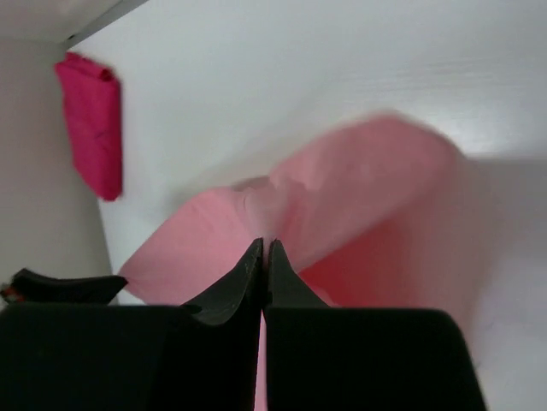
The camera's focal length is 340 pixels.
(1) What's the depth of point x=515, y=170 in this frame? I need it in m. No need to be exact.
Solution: 0.21 m
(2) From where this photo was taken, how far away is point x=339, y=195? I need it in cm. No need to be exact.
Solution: 28 cm
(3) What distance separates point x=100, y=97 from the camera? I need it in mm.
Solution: 541 mm
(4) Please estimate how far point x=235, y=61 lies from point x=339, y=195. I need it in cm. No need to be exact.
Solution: 19 cm
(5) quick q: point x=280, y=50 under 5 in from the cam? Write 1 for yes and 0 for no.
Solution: 0
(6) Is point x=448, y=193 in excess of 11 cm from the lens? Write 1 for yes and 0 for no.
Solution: 1
